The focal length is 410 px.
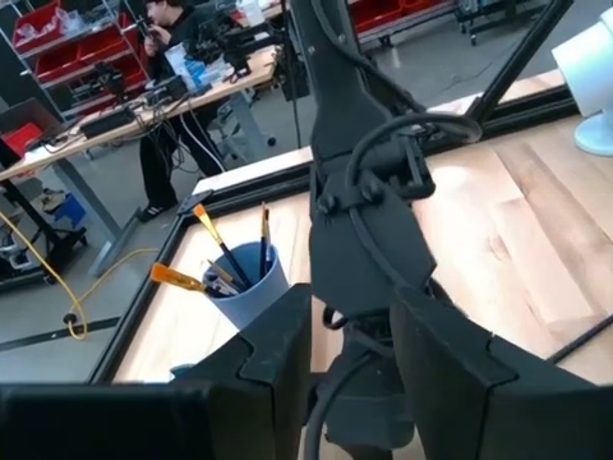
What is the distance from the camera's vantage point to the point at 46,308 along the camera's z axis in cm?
255.8

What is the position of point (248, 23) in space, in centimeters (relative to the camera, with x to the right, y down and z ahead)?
(-29.9, -106.2, 213.3)

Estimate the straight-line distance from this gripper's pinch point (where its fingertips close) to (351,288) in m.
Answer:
0.100

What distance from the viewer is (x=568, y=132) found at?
0.567 m

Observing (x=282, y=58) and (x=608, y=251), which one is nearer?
(x=608, y=251)

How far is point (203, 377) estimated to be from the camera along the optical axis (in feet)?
0.201

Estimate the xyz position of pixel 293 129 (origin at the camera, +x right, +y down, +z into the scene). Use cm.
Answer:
(-10.3, -77.8, 322.2)

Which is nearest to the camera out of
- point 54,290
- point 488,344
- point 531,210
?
point 488,344

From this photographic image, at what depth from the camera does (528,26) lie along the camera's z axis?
11.184ft

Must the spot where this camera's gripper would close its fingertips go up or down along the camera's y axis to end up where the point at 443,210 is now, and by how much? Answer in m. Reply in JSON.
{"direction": "up", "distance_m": 0.046}

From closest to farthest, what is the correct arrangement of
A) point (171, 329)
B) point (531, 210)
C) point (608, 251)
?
point (608, 251)
point (531, 210)
point (171, 329)

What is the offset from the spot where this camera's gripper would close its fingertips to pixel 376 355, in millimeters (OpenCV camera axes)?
(27, 50, 120)

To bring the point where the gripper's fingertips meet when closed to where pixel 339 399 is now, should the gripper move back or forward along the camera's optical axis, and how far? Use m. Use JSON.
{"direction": "forward", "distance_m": 0.118}

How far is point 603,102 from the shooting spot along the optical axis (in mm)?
472

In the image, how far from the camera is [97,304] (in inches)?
94.04

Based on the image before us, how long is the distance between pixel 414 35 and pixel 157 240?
3448 millimetres

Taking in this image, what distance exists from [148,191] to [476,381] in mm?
3118

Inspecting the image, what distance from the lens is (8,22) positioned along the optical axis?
431.2 centimetres

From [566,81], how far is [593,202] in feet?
0.471

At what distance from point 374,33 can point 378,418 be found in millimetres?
4544

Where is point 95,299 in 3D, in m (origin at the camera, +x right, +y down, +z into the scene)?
(-1.250, 0.412, 2.454)

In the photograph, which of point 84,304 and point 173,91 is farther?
point 84,304

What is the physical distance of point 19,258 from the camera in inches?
107.93

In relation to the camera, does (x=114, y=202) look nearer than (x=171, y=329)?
No

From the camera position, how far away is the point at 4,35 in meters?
4.268

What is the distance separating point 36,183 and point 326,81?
3.363 meters

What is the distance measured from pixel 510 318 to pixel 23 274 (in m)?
3.192
